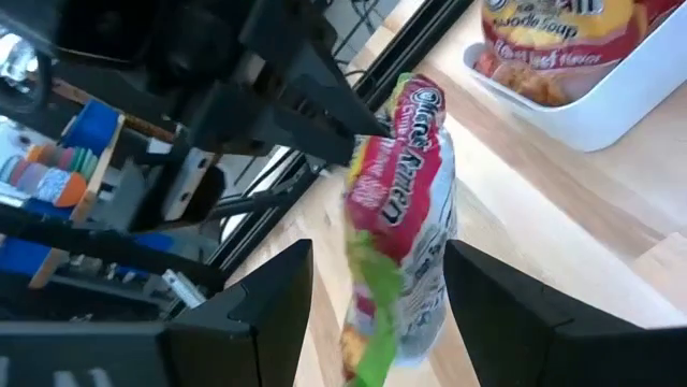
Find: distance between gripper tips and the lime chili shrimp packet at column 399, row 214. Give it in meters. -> About 0.027 meters.
